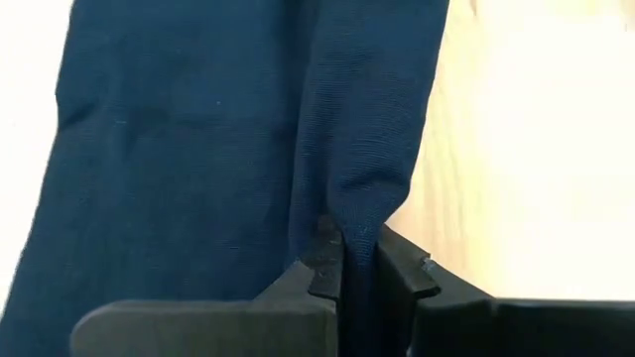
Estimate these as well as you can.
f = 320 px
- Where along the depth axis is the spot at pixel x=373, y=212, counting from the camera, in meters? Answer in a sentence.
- It's roughly 0.094 m from the lens.
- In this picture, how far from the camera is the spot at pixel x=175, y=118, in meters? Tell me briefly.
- Depth: 0.116 m.
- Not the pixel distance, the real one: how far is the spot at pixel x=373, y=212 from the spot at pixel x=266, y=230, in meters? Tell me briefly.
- Around 0.038 m.
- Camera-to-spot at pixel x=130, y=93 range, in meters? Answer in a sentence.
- The camera is 0.115 m from the spot at pixel x=130, y=93.
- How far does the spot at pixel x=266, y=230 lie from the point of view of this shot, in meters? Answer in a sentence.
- I'd estimate 0.110 m.
